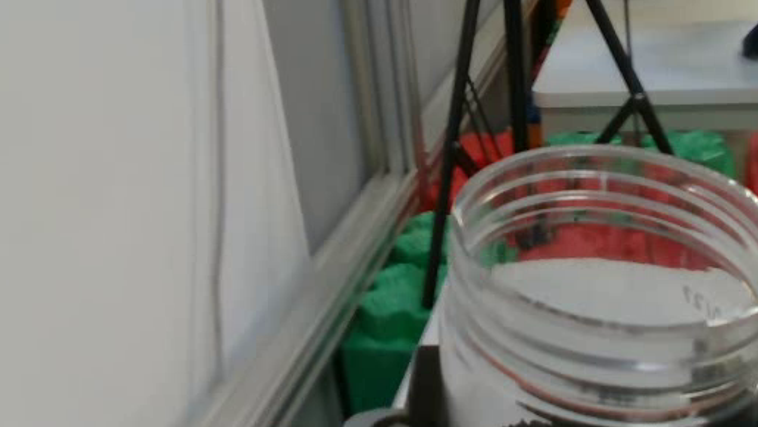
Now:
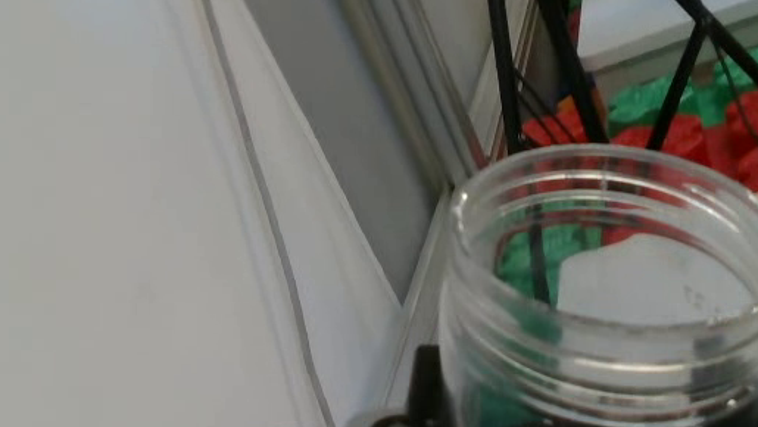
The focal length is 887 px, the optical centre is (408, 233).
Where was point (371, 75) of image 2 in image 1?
[346, 49]
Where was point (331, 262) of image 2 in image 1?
[261, 202]
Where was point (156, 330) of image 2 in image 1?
[97, 210]
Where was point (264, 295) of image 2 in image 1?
[195, 210]
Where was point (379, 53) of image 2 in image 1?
[358, 32]
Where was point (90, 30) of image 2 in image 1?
out of view
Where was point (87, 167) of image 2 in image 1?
[80, 54]
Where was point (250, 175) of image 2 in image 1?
[214, 104]
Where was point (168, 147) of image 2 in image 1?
[152, 58]
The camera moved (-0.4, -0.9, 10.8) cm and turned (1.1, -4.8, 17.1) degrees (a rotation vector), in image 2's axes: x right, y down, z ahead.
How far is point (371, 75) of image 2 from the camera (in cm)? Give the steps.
In image 1: (346, 49)
Lens distortion: small
Corrected for the turn = (346, 49) rotated by (-1.1, 4.8, -17.1) degrees = (371, 82)
Disparity in y = 82 - 75 = 7 px, too small to triangulate
Depth by eye: about 113.5 cm
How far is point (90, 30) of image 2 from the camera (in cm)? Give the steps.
In image 1: out of view, so can't triangulate
Depth by eye: about 66.1 cm
